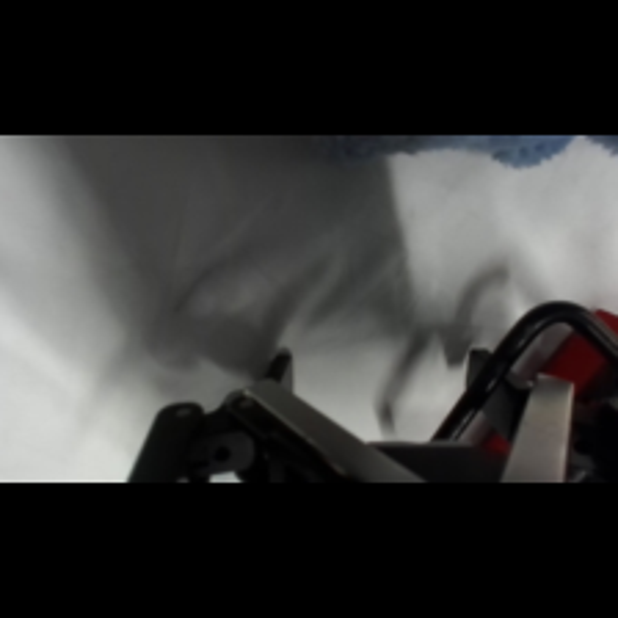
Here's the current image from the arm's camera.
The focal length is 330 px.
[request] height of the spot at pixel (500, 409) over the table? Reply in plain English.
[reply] Its height is 42 millimetres.
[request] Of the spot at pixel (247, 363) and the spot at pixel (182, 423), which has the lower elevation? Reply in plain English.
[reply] It's the spot at pixel (247, 363).
